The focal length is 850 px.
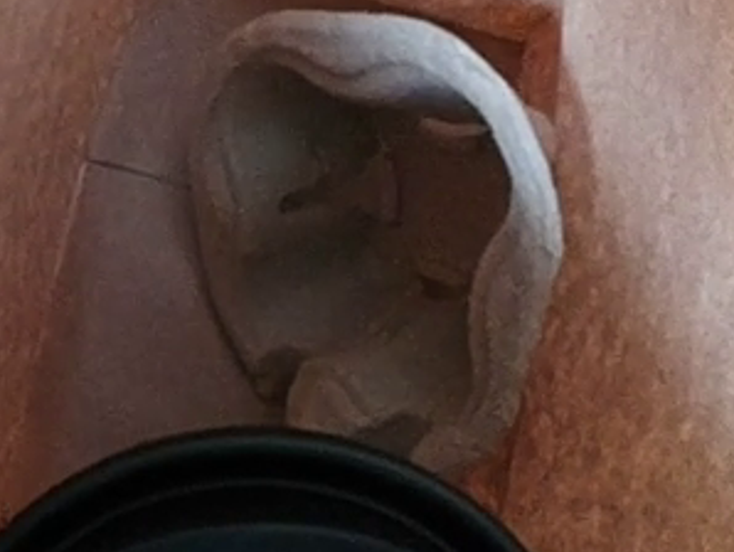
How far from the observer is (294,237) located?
21.0 cm

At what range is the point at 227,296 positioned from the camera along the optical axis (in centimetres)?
21.1

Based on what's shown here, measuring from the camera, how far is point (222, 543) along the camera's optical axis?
0.084 metres

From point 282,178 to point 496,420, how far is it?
0.255 feet

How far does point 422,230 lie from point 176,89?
0.083 meters

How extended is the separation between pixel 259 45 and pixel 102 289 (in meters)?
0.078

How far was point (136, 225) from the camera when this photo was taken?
0.226m

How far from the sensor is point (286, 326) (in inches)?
8.33

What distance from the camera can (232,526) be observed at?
85mm

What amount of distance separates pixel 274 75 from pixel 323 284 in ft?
0.175

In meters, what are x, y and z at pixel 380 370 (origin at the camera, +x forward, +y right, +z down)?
(0.210, 0.003, 0.023)

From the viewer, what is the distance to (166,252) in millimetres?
225

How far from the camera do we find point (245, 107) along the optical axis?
0.202m

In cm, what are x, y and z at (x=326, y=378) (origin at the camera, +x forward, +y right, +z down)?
(21.0, -1.0, 2.5)

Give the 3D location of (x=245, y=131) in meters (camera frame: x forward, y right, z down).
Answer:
(0.203, -0.029, -0.035)

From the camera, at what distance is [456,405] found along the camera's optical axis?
207mm
